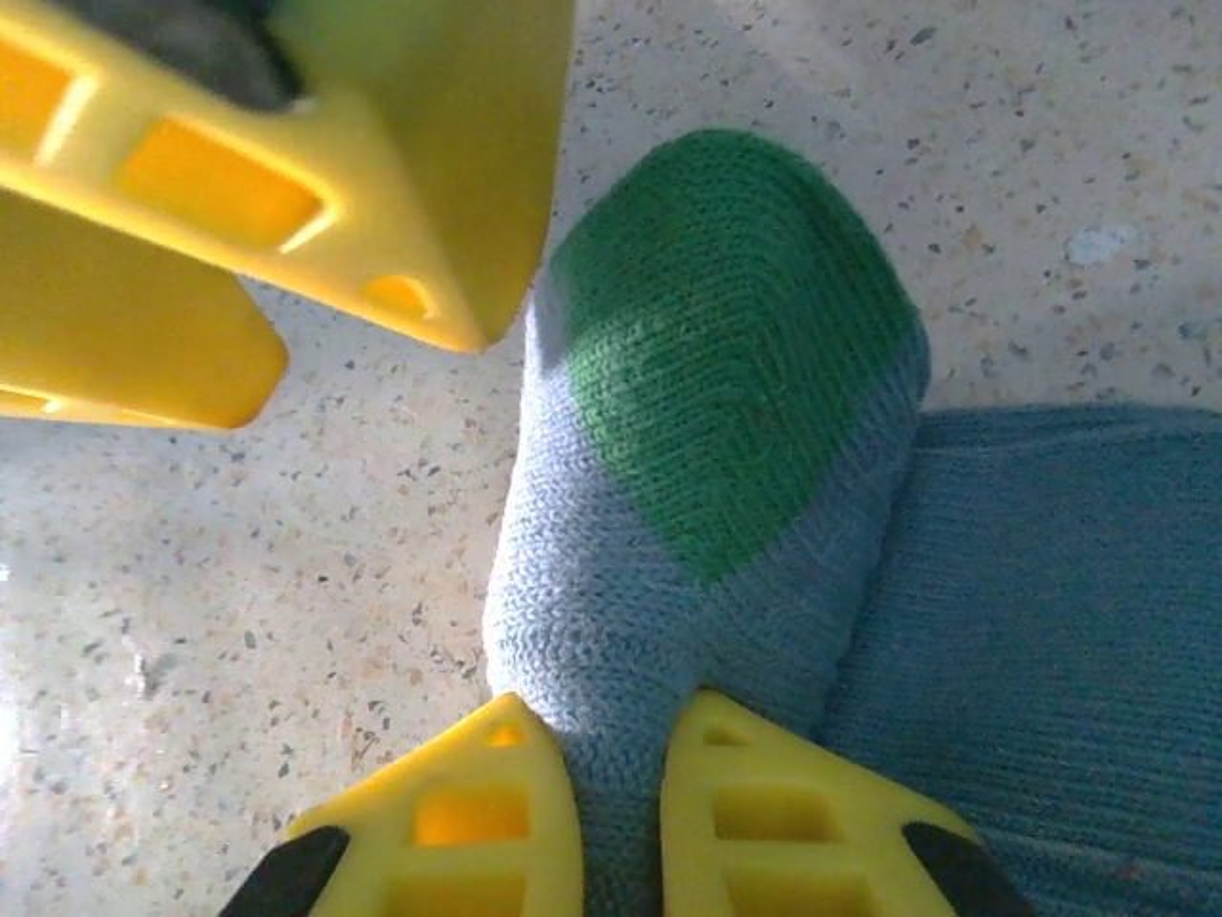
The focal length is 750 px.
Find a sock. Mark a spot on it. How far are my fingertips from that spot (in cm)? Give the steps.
Where the fingertips would meet: at (625, 744), depth ≈ 9.3 cm
Sock: at (728, 358), depth ≈ 8.4 cm
Forward = object depth − fingertip depth = 8.4 − 9.3 = -0.9 cm
Right of the fingertips ≈ 1.1 cm
Down from the fingertips ≈ -4.7 cm
Straight-line distance = √(forward² + right² + down²) = √((-0.9)² + 1.1² + (-4.7)²) = 4.9 cm
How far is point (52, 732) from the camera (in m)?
0.16
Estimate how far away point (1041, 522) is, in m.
0.10
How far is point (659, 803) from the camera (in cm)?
6.8
